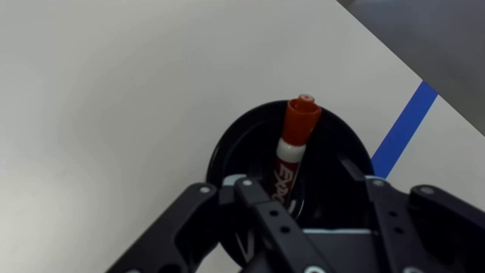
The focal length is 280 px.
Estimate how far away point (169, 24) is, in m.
0.265
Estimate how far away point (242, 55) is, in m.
0.276
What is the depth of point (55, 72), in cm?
23.2
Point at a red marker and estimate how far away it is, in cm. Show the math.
Pixel: (304, 111)
Endpoints: (278, 143), (304, 152)
Size in pixels = sqrt((304 - 278)^2 + (152 - 143)^2) = 28 px
Real size ≈ 1.7 cm
Distance from the camera = focal length * real size / size in pixels = 280 * 1.7 / 28 = 17.0 cm
